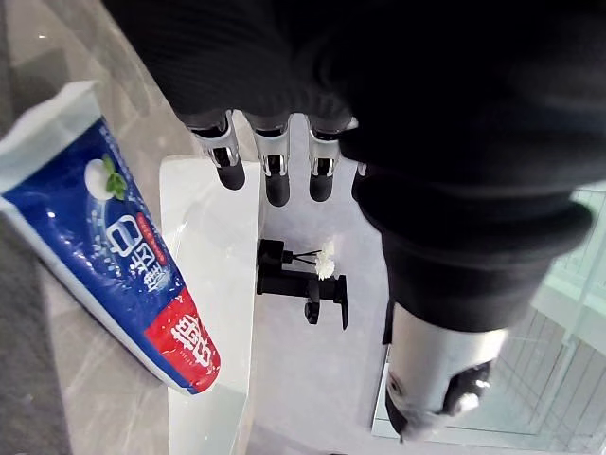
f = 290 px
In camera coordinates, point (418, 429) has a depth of 0.097m.
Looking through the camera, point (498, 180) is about 0.044m away.
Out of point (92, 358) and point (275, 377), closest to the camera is point (92, 358).
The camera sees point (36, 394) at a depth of 0.092m.
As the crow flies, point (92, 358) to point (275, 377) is 0.669m.
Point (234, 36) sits 0.048m from the camera.
